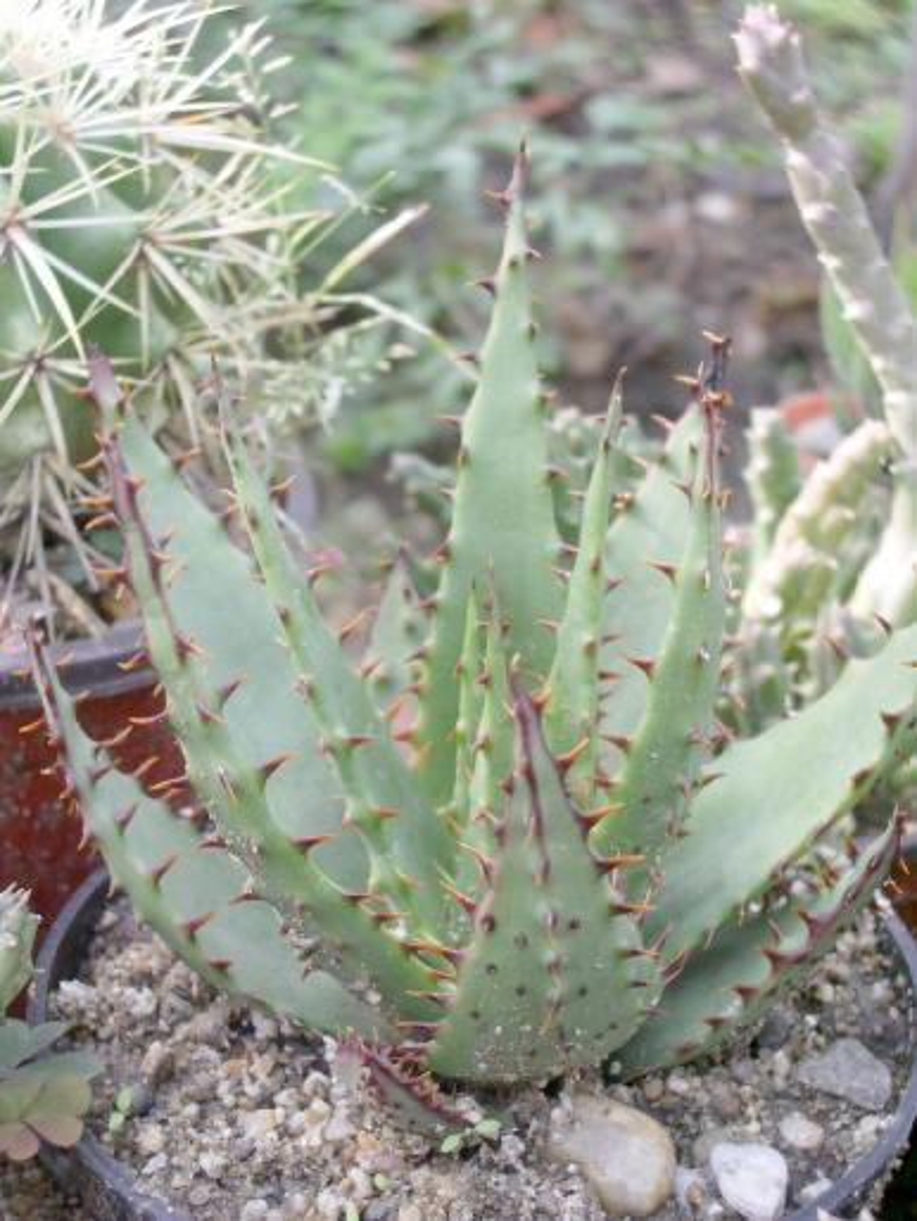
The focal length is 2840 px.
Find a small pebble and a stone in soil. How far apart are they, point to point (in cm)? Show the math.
Small pebble: at (616, 1155), depth ~ 37.4 cm
Stone in soil: at (849, 1074), depth ~ 39.6 cm
Difference across the image ~ 3.4 cm
Depth difference = 39.6 - 37.4 = 2.2 cm
Straight-line distance = sqrt(difference across the image**2 + depth difference**2) = sqrt(3.4**2 + 2.2**2) = 4.0 cm
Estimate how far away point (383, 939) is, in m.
0.362
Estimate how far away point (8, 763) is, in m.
0.437
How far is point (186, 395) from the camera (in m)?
0.440
